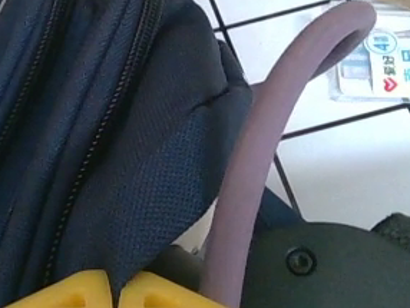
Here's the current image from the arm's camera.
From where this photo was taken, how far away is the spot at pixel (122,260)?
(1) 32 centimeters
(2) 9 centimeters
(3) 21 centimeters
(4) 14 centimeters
2
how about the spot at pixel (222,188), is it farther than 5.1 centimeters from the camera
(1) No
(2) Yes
2
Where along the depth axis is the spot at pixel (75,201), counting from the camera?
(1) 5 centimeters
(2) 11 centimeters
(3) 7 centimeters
2
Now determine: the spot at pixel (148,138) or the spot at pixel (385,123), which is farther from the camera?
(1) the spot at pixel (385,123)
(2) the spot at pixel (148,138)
1
